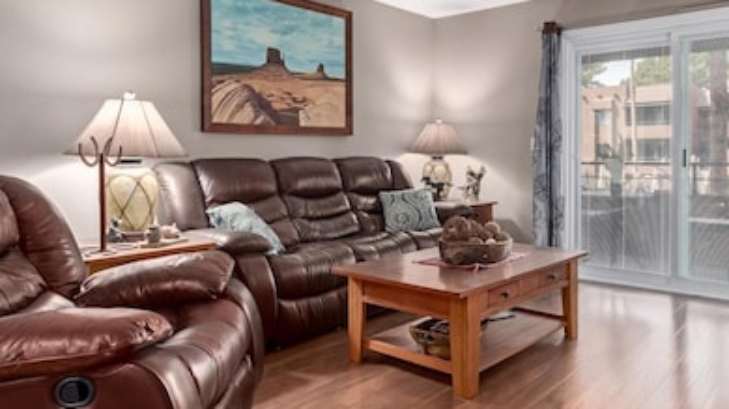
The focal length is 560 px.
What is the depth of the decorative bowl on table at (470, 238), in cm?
285.7
